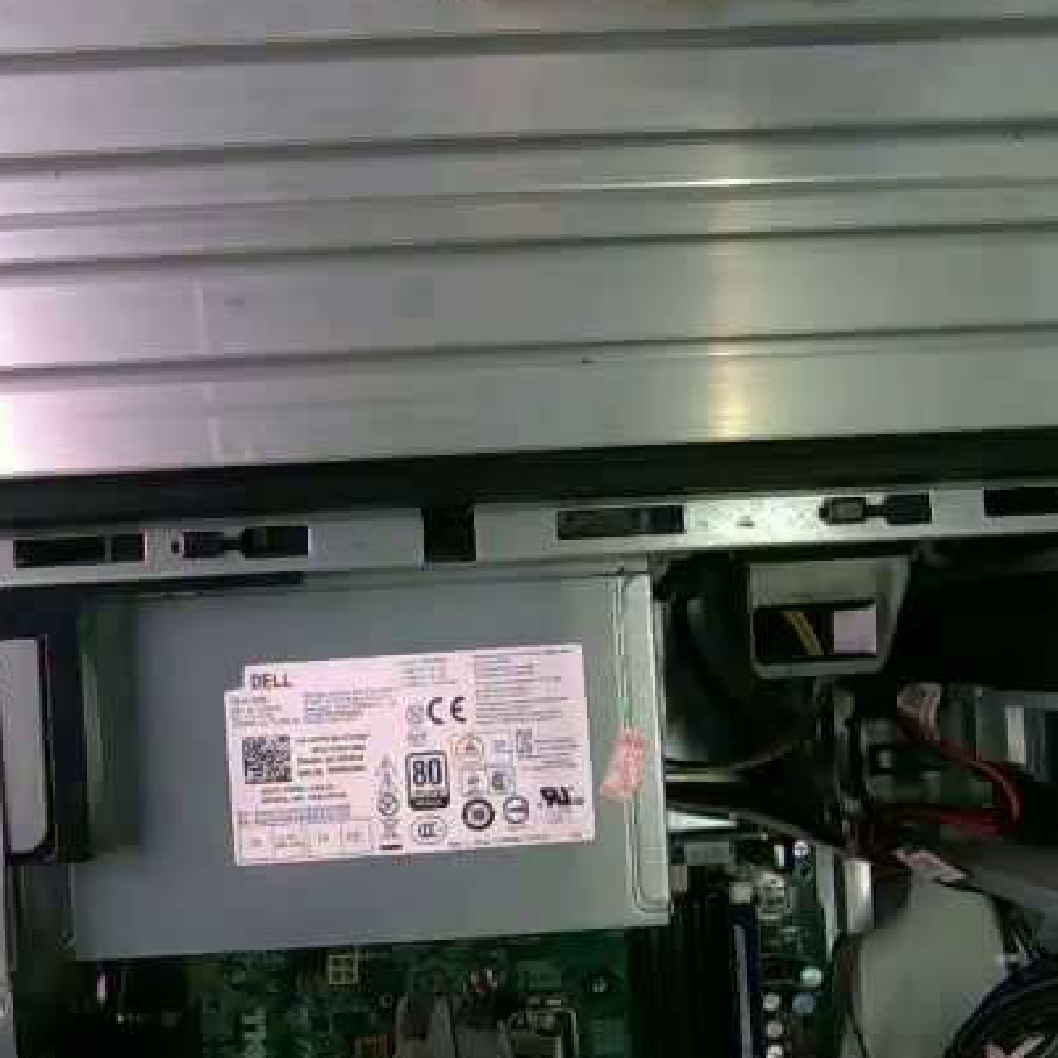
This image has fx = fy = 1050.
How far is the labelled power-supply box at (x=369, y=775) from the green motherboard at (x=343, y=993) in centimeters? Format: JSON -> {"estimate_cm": 16.8}
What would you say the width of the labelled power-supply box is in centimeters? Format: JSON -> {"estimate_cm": 7.7}
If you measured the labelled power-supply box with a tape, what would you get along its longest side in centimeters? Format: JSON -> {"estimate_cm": 12.1}
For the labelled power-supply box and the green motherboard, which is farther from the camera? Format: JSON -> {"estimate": "green motherboard"}
